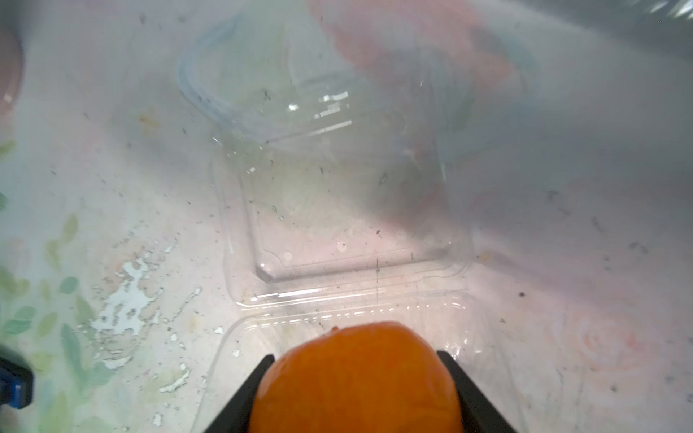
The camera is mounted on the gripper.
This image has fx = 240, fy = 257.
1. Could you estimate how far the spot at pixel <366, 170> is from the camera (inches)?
About 7.2 inches.
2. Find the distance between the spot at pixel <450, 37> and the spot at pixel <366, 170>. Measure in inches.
About 4.0 inches.
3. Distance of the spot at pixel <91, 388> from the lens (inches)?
About 9.5 inches.
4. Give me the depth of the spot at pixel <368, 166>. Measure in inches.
About 7.1 inches.
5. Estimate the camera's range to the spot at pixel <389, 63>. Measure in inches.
About 7.0 inches.
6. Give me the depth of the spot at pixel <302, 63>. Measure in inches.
About 7.5 inches.
